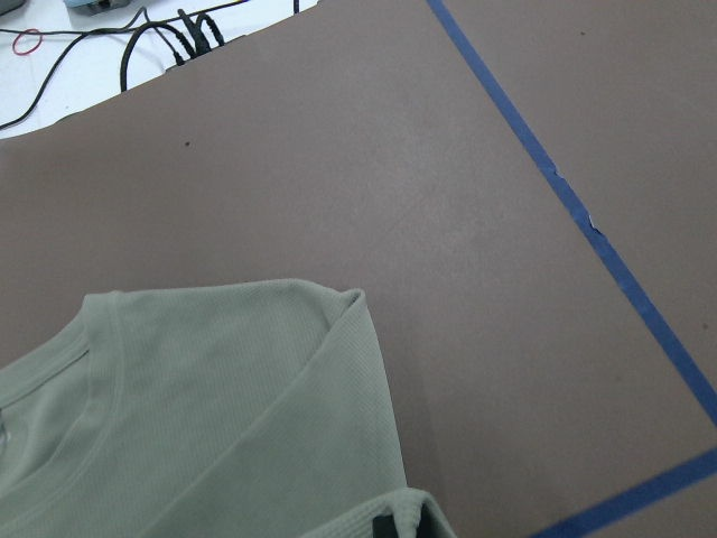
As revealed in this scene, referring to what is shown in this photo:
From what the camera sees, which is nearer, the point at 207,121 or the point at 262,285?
the point at 262,285

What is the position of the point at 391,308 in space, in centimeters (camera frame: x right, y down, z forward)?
(1.9, 2.5, 30.8)

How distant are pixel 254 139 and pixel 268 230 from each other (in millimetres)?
77

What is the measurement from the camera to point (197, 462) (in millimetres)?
290

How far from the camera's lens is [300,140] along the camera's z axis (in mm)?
368

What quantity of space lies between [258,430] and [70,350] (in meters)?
0.141

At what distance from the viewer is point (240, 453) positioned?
0.287 meters

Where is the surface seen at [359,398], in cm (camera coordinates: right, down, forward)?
(0.0, 7.3, 28.9)

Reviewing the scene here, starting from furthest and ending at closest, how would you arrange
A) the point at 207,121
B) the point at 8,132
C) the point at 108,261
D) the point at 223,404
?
the point at 8,132
the point at 207,121
the point at 108,261
the point at 223,404

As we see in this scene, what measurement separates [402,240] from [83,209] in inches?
9.27

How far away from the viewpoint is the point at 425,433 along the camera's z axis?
27.7cm

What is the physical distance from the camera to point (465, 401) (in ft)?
0.920

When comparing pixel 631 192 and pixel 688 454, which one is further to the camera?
pixel 631 192

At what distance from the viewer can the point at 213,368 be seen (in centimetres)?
31.1

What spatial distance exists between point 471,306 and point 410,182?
93mm

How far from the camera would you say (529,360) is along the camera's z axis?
283mm

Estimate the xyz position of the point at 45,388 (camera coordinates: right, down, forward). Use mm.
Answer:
(-197, 76, 323)

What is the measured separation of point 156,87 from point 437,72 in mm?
222

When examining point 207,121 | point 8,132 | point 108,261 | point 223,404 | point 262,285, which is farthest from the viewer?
point 8,132

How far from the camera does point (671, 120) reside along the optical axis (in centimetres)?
32.6

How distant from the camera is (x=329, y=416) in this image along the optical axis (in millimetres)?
288

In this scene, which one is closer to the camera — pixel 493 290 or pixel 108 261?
pixel 493 290

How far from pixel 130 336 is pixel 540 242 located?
260mm
